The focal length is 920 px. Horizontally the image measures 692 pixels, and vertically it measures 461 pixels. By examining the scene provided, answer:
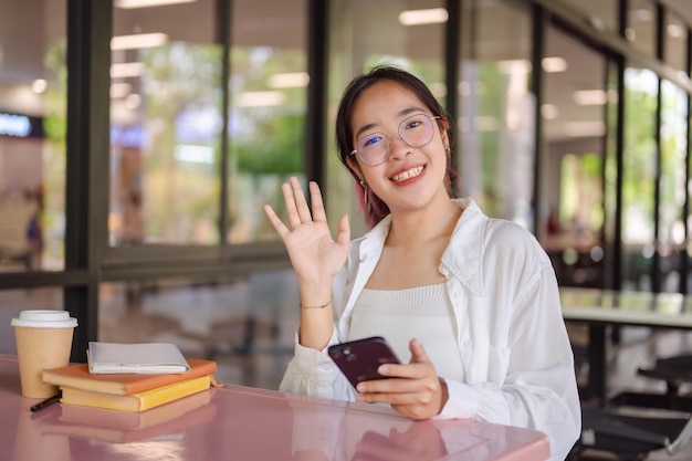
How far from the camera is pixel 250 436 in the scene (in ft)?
4.70

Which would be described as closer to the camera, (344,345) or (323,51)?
(344,345)

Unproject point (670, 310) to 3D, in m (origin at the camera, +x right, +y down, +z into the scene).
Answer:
(1.36, 0.33, 3.85)

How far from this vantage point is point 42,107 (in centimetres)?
761

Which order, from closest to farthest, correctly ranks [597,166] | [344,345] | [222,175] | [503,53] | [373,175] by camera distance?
[344,345] → [373,175] → [222,175] → [503,53] → [597,166]

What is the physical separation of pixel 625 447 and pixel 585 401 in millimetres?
1675

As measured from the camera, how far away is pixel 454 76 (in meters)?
6.01

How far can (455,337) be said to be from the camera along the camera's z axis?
75.6 inches

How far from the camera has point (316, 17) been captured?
493 cm

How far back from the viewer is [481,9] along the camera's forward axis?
6.38 meters

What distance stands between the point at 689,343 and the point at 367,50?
543cm

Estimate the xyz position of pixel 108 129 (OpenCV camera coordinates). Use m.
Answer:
(-0.86, -0.36, 3.33)

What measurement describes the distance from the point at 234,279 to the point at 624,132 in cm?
501

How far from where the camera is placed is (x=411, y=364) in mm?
1524

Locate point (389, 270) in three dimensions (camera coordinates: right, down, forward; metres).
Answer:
(0.10, 0.09, 2.12)

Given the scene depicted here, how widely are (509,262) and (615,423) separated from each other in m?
1.41

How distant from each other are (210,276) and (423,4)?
2653 mm

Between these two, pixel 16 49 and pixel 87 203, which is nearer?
pixel 87 203

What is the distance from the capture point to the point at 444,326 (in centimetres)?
193

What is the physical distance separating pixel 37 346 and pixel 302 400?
0.51 metres

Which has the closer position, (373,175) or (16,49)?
(373,175)

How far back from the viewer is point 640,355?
8266mm

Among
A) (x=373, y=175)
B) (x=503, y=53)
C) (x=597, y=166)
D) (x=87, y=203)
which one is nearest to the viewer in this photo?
(x=373, y=175)
